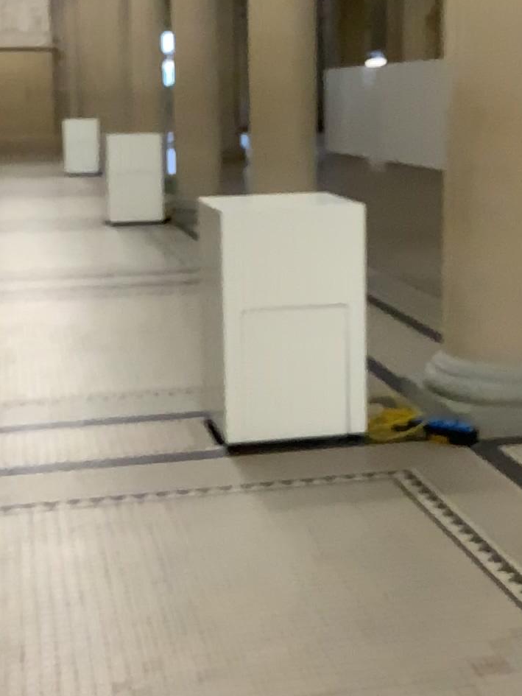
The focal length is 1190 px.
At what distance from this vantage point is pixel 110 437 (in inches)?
195

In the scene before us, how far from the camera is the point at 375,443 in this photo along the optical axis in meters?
4.91

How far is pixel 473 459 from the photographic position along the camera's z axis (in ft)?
15.4

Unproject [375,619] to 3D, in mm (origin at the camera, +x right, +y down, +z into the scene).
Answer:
(316, 753, 3371)

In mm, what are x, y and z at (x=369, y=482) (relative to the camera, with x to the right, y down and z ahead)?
(403, 496, 4473)

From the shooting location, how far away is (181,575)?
368 cm

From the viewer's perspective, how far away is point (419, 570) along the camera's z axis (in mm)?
3700

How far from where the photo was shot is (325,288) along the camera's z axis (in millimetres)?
4879

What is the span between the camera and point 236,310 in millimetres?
4797

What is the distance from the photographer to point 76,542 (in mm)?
3937

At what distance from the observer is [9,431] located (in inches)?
196
